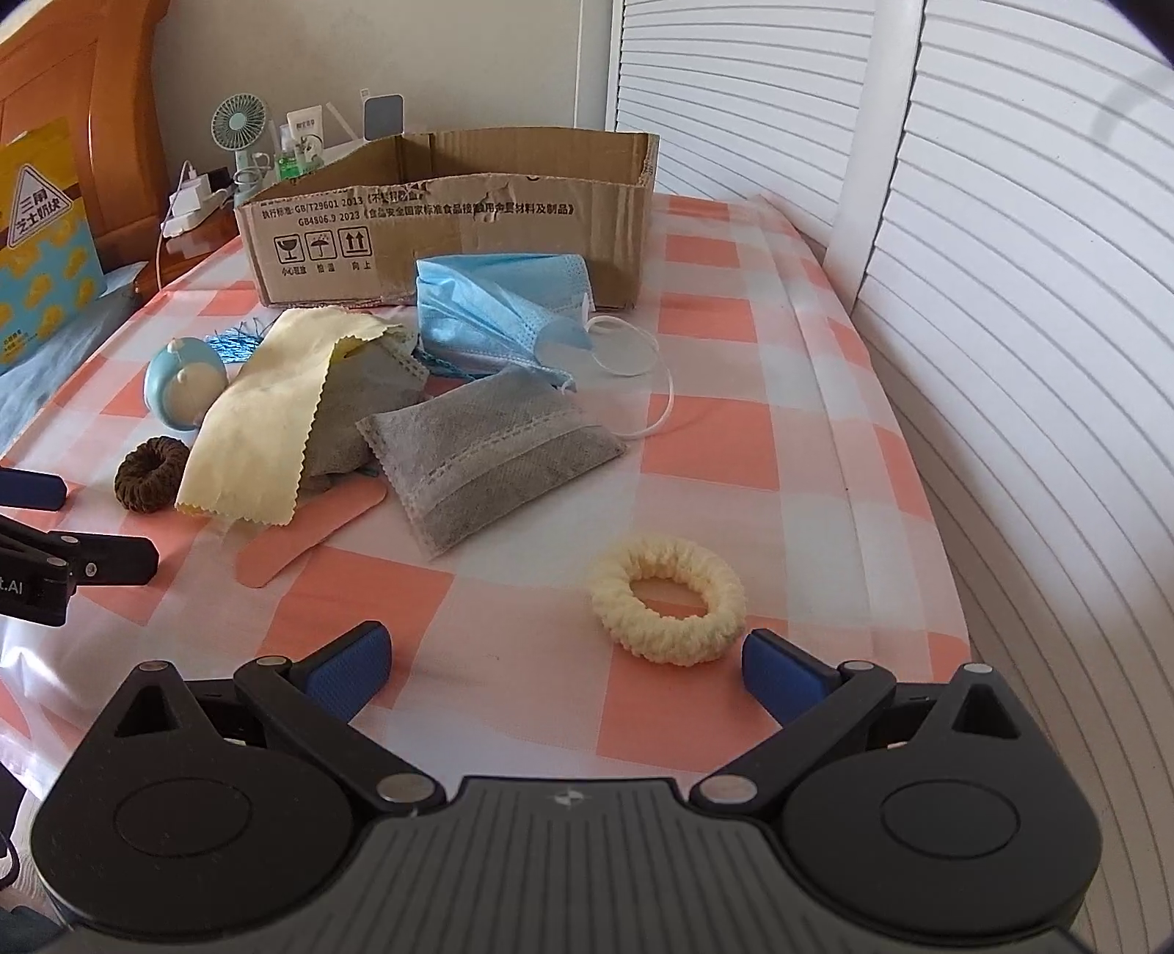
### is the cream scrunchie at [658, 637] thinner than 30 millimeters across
No

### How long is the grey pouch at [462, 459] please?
~77 millimeters

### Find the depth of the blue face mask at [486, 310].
~204 millimeters

